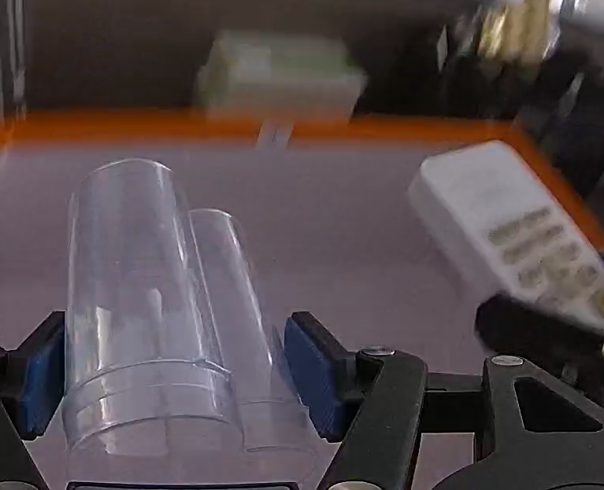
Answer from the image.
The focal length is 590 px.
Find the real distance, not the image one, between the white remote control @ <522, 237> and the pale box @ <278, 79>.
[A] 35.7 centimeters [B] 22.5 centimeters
[B]
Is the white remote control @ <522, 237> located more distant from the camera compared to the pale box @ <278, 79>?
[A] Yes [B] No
[B]
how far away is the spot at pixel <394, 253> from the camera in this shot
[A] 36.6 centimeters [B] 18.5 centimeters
[A]
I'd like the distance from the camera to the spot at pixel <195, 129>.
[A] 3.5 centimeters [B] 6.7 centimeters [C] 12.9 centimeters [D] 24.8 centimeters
[D]
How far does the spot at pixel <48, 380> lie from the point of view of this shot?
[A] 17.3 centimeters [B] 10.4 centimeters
[B]
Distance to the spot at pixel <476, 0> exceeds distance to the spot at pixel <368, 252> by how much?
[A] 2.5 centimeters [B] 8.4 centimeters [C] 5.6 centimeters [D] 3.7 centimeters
[C]
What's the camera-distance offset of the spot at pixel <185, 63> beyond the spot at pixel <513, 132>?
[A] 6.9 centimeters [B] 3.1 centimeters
[A]
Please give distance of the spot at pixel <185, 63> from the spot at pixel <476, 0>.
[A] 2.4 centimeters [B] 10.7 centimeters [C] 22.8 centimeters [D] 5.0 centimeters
[C]
